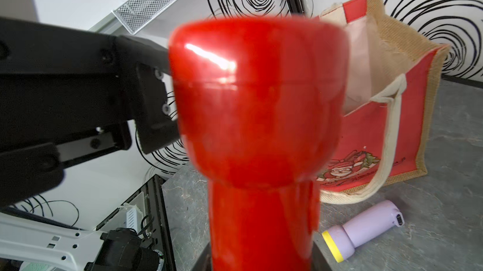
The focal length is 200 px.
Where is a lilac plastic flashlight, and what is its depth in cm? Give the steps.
Pixel: (346, 237)
Endpoints: (329, 248), (396, 207)
Size in the image = sqrt((396 - 329)^2 + (248 - 207)^2) = 79 px
Actual size ≈ 11.8 cm
Depth = focal length * actual size / size in the image = 200 * 11.8 / 79 = 29.9 cm
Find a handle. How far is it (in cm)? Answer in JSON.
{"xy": [388, 97], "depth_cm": 18.8}
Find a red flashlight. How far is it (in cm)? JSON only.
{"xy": [260, 71], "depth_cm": 4.5}
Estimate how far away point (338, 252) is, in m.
0.29
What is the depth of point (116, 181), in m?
0.65
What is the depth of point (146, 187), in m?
0.68
